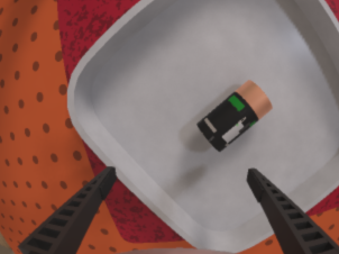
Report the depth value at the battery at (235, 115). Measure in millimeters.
145 mm, roughly.
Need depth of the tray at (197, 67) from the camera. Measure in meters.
Looks like 0.171 m.
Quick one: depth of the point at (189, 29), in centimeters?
Estimated at 16.3 cm.
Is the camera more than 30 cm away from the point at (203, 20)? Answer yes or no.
no
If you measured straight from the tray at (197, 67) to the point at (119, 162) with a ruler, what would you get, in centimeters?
About 11.4 cm.
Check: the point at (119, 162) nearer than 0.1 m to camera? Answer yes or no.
no
